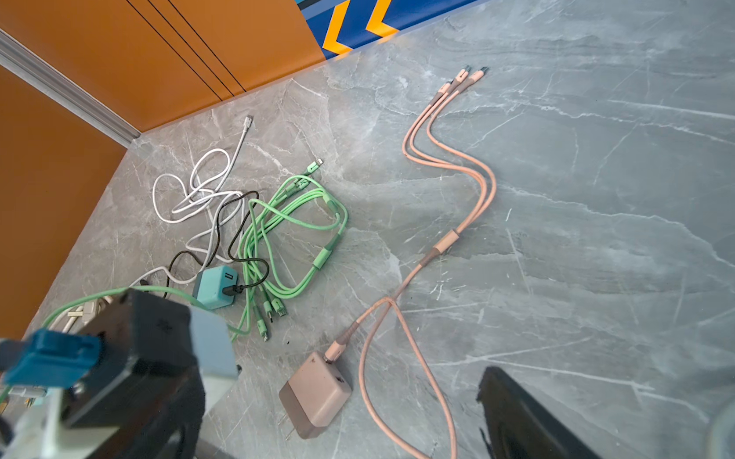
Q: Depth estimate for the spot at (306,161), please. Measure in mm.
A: 394
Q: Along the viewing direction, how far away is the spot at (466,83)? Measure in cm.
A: 33.3
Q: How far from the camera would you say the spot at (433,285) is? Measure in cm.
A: 26.2
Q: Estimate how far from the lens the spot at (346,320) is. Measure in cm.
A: 28.0
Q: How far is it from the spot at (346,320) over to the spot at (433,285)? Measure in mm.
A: 85
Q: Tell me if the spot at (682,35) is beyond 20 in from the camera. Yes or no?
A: no
